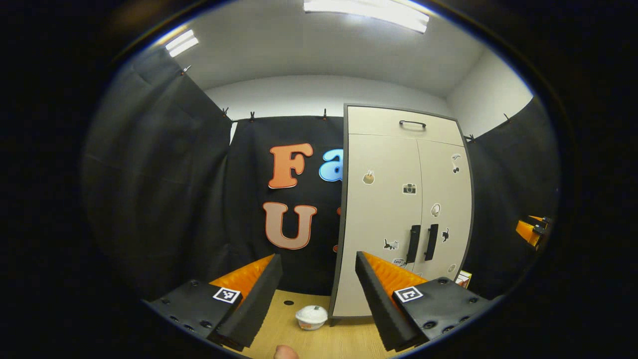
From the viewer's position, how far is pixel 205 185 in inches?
25.74

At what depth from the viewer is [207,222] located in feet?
2.08

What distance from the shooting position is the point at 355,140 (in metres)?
0.58

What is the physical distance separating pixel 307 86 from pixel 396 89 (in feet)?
3.86

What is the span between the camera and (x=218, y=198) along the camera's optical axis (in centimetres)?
72.2

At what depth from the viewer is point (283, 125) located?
3.393ft

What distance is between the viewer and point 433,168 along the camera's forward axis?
53.4cm

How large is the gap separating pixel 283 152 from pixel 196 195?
1.924 feet

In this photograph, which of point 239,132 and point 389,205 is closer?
point 389,205

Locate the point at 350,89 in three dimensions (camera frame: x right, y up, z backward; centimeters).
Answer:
(39.9, 130.9, -165.8)

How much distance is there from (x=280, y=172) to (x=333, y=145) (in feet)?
1.21

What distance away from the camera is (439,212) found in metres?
0.52

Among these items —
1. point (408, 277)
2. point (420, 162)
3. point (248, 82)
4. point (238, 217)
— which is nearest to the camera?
point (408, 277)

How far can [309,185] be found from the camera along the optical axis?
0.89 m

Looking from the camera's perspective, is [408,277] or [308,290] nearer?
[408,277]

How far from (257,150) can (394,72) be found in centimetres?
201.9

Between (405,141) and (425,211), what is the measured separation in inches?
13.06

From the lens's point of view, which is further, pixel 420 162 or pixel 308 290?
pixel 308 290

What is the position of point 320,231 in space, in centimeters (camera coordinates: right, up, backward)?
(1.1, -30.7, -84.2)

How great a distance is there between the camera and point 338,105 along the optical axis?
5.389 feet

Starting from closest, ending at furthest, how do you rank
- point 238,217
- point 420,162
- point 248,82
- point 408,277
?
point 408,277 → point 420,162 → point 238,217 → point 248,82

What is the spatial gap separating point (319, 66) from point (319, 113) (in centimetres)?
85.9

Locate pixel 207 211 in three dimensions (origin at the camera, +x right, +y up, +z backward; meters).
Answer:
(-0.564, -0.166, -0.650)
